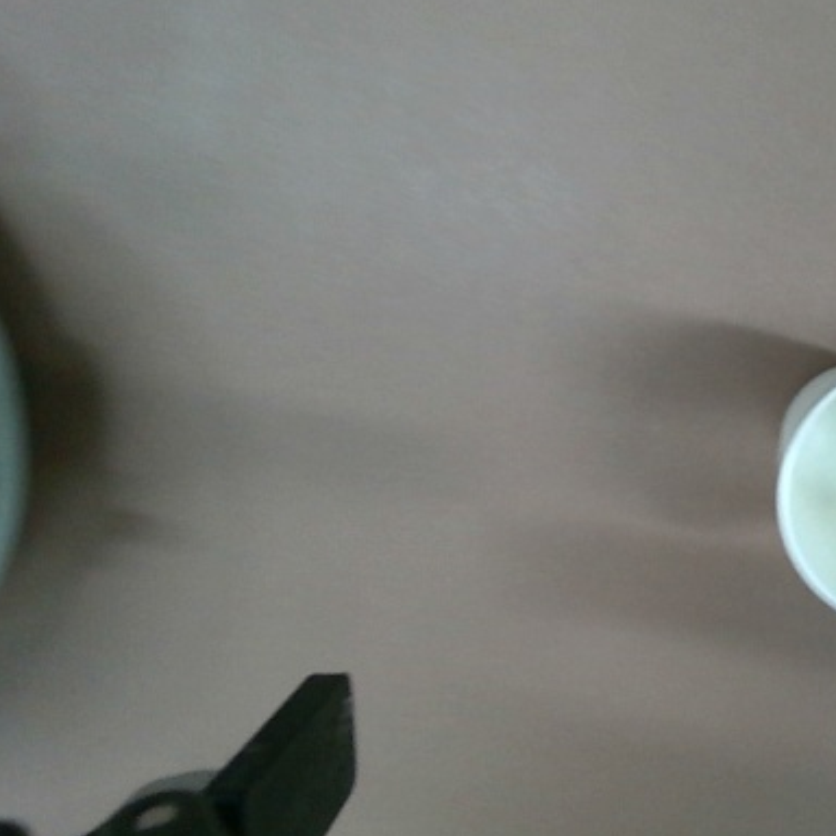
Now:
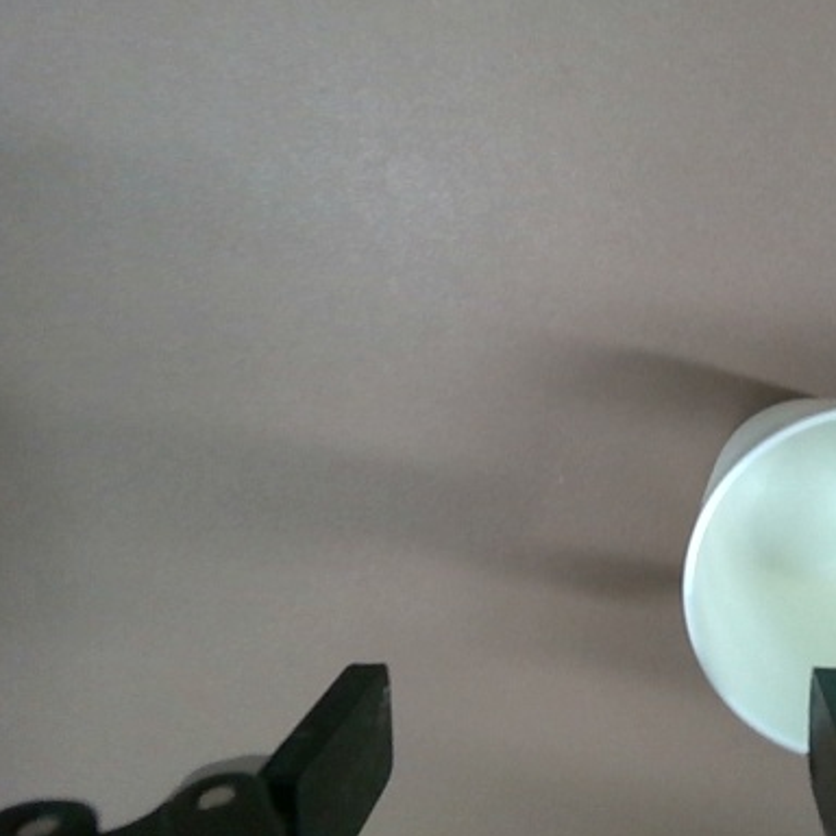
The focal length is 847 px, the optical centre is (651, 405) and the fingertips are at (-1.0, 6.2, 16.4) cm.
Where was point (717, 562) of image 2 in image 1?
[796, 495]
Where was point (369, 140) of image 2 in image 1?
[508, 150]
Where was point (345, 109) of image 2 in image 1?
[489, 125]
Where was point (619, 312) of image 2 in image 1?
[707, 292]
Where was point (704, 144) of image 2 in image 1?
[779, 154]
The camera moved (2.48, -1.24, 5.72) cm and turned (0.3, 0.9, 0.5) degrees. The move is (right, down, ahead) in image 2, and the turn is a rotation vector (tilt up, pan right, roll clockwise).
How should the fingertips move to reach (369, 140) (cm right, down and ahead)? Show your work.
Same point in image 1: (508, 150)
Lens distortion: small
With the camera's turn undone = (508, 150) rotated by (-0.3, -0.9, -0.5) degrees = (492, 155)
Shift in x = 492 − 369 = 123 px
Pixels from centre = 492 − 651 = -159 px
Depth = (focal length × move right − pixels from centre × move ahead) ÷ shift = (847 × 2.48 − (-159) × 5.72) ÷ 123 = (2100.56 − (-909.48)) ÷ 123 = 3010.04 ÷ 123 = 24.5 cm
Right of the camera = (x − centre x) × depth ÷ focal length = (369 − 651) × 24.5 ÷ 847 = -8.2 cm
Down from the camera = (y − centre y) × depth ÷ focal length = (140 − 405) × 24.5 ÷ 847 = -7.7 cm
Offset = (right, down, depth) − fingertips = (-8.2, -7.7, 24.5) − (-1.0, 6.2, 16.4) = (-7.2, -13.9, 8.1) cm
Would the fingertips close on that exact spot? no
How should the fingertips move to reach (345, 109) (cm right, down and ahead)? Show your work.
Same point in image 1: (489, 125)
Lens distortion: small
With the camera's turn undone = (489, 125) rotated by (-0.3, -0.9, -0.5) degrees = (473, 131)
Shift in x = 473 − 345 = 128 px
Pixels from centre = 473 − 651 = -178 px
Depth = (focal length × move right − pixels from centre × move ahead) ÷ shift = (847 × 2.48 − (-178) × 5.72) ÷ 128 = (2100.56 − (-1018.16)) ÷ 128 = 3118.72 ÷ 128 = 24.4 cm
Right of the camera = (x − centre x) × depth ÷ focal length = (345 − 651) × 24.4 ÷ 847 = -8.8 cm
Down from the camera = (y − centre y) × depth ÷ focal length = (109 − 405) × 24.4 ÷ 847 = -8.5 cm
Offset = (right, down, depth) − fingertips = (-8.8, -8.5, 24.4) − (-1.0, 6.2, 16.4) = (-7.8, -14.7, 8.0) cm
Would the fingertips close on that exact spot? no
